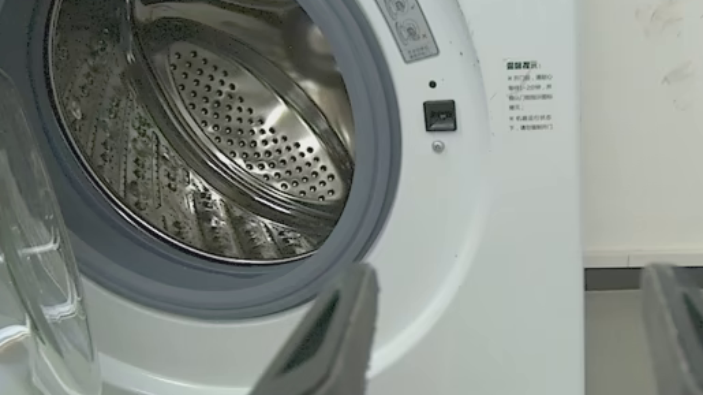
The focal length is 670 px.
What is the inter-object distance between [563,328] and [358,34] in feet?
0.860

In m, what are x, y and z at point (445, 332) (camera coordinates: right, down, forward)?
(0.072, 0.107, 0.528)

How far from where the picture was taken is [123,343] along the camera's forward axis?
2.122 feet

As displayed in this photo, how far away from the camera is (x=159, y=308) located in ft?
2.049

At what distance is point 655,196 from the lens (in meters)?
1.019

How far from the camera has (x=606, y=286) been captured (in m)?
1.102

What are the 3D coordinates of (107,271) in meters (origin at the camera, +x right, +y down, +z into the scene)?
(-0.205, 0.065, 0.627)

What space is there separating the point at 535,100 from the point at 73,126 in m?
0.470

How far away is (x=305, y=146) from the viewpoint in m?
0.934

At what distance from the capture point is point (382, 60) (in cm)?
48.2

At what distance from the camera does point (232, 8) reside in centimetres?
88.8

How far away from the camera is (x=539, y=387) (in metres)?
0.524

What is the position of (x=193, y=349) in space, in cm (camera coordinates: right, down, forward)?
(-13.8, 13.5, 62.9)

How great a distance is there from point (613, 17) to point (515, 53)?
60.7 centimetres

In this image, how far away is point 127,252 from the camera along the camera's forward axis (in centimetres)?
64.6
